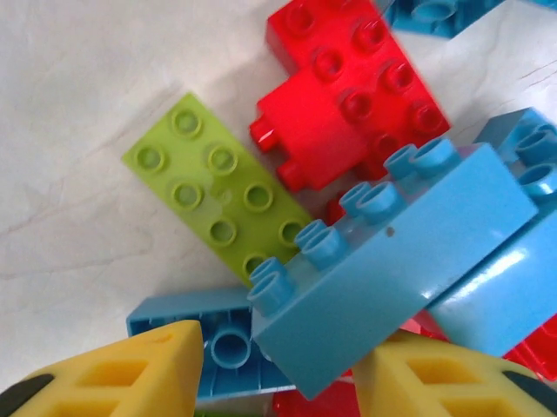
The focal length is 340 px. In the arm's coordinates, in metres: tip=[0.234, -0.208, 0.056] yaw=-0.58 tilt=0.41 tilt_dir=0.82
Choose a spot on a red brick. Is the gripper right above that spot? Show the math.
Red brick: pixel (348, 96)
Spot straight below the gripper: (276, 338)
Gap right in the picture: about 0.024 m
Gap up in the picture: about 0.069 m
Picture right, in the arm's axes = (cos(yaw), sin(yaw)) = (cos(-0.58), sin(-0.58)) = (0.836, -0.548)
Picture up, in the arm's axes = (-sin(yaw), cos(yaw)) = (0.548, 0.836)
Move = gap right * picture right + gap up * picture up = 0.024 * (0.836, -0.548) + 0.069 * (0.548, 0.836) = (0.058, 0.045) m
Goal = tip + move = (0.234, -0.208) + (0.058, 0.045) = (0.292, -0.163) m
Distance to move = sqrt(0.058^2 + 0.045^2) = 0.073 m
Lined up (within 0.02 m)? 0.073 >= 0.02, so no
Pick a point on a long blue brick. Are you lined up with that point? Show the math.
Long blue brick: pixel (400, 252)
Spot straight below the gripper: (276, 338)
Gap right in the picture: about 0.024 m
Gap up in the picture: about 0.028 m
Picture right, in the arm's axes = (cos(yaw), sin(yaw)) = (cos(-0.58), sin(-0.58)) = (0.836, -0.548)
Picture up, in the arm's axes = (-sin(yaw), cos(yaw)) = (0.548, 0.836)
Move = gap right * picture right + gap up * picture up = 0.024 * (0.836, -0.548) + 0.028 * (0.548, 0.836) = (0.035, 0.010) m
Goal = tip + move = (0.234, -0.208) + (0.035, 0.010) = (0.269, -0.198) m
Distance to move = sqrt(0.035^2 + 0.010^2) = 0.036 m
Lined up (within 0.02 m)? 0.036 >= 0.02, so no
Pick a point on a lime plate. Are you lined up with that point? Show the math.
Lime plate: pixel (218, 186)
Spot straight below the gripper: (276, 338)
Gap right in the picture: about -0.017 m
Gap up in the picture: about 0.042 m
Picture right, in the arm's axes = (cos(yaw), sin(yaw)) = (cos(-0.58), sin(-0.58)) = (0.836, -0.548)
Picture up, in the arm's axes = (-sin(yaw), cos(yaw)) = (0.548, 0.836)
Move = gap right * picture right + gap up * picture up = -0.017 * (0.836, -0.548) + 0.042 * (0.548, 0.836) = (0.009, 0.044) m
Goal = tip + move = (0.234, -0.208) + (0.009, 0.044) = (0.243, -0.164) m
Distance to move = sqrt(0.009^2 + 0.044^2) = 0.045 m
Lined up (within 0.02 m)? 0.045 >= 0.02, so no
